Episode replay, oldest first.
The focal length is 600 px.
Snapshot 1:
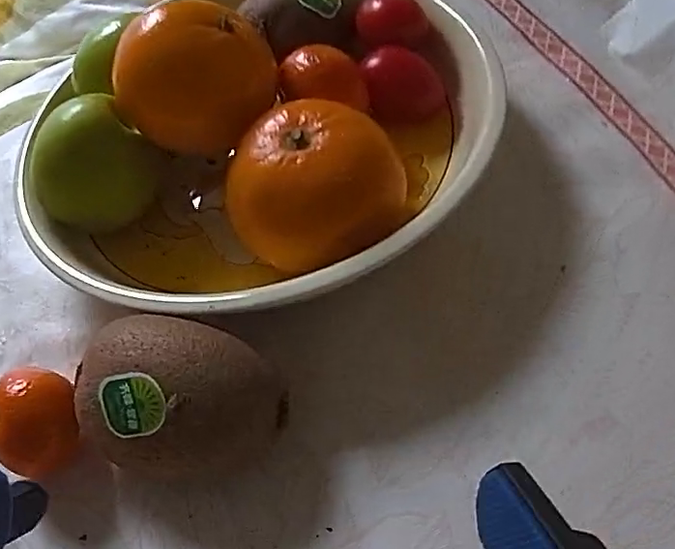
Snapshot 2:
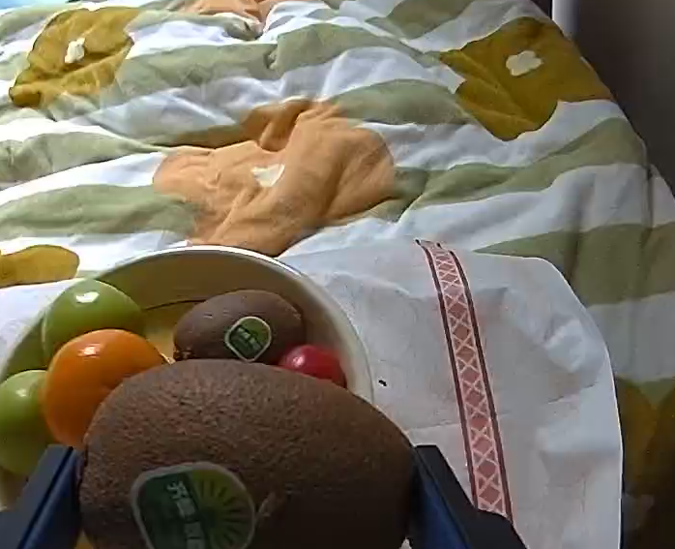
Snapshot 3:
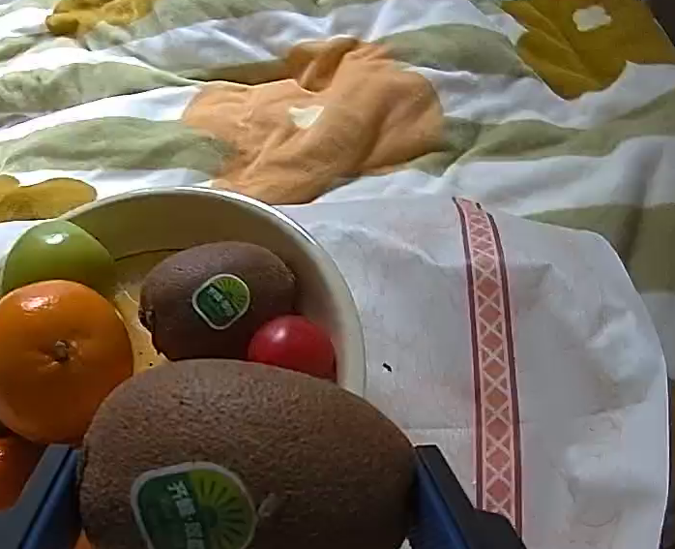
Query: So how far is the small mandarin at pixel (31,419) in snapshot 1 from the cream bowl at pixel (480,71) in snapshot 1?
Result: 20 centimetres
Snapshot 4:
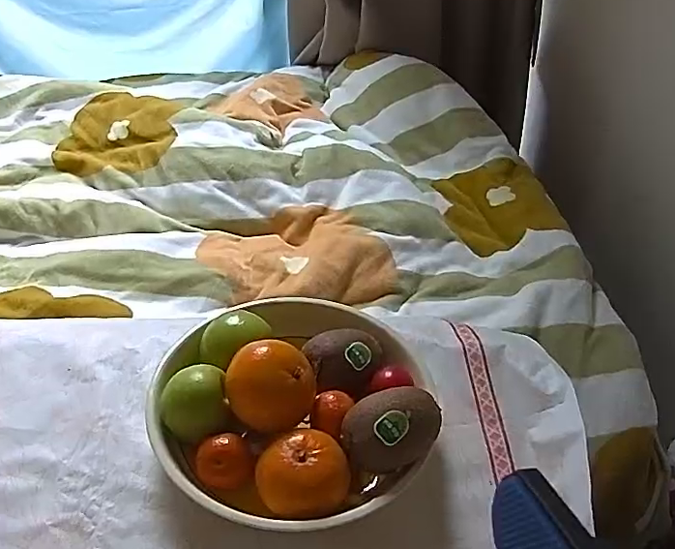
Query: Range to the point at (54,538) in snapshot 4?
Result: 33 centimetres
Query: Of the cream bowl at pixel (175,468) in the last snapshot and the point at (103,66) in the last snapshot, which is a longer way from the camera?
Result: the point at (103,66) in the last snapshot
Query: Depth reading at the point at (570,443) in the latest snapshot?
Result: 39 centimetres
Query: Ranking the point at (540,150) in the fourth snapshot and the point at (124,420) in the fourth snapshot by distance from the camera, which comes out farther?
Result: the point at (540,150) in the fourth snapshot
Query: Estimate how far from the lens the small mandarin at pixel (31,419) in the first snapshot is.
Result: 16 centimetres
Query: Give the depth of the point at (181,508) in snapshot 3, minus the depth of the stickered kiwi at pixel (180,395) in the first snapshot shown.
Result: -6 centimetres
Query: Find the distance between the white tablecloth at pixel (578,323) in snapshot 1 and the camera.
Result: 19 centimetres
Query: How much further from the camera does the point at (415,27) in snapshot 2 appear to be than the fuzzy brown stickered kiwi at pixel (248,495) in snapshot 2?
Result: 78 centimetres
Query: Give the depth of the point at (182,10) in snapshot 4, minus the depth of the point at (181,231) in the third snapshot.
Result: 117 centimetres
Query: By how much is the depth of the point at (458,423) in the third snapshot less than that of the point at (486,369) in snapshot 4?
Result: 24 centimetres
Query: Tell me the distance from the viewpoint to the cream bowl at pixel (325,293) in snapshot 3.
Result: 23 centimetres
